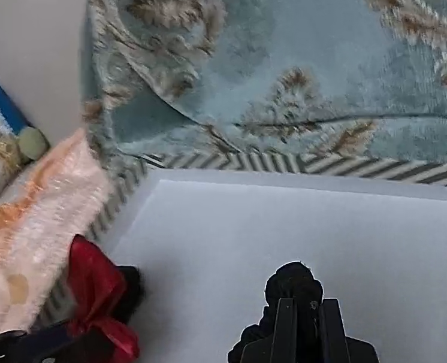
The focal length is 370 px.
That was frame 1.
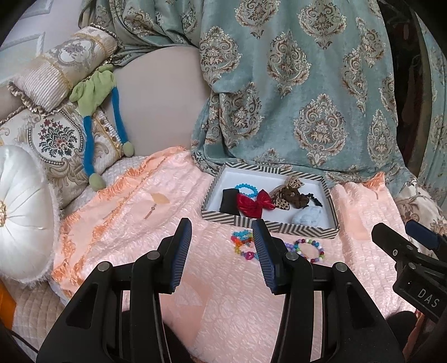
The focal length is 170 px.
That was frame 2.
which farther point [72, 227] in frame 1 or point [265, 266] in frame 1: point [72, 227] in frame 1
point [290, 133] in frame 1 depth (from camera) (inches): 12.8
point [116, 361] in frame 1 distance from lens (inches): 7.7
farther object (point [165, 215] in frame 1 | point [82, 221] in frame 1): point [82, 221] in frame 1
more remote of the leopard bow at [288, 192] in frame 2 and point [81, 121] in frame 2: point [81, 121] in frame 2
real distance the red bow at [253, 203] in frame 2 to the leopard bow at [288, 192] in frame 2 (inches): 4.2
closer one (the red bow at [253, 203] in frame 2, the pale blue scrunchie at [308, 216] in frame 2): pale blue scrunchie
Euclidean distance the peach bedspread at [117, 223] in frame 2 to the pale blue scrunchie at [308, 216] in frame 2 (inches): 18.3
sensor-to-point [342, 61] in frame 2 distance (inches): 14.7
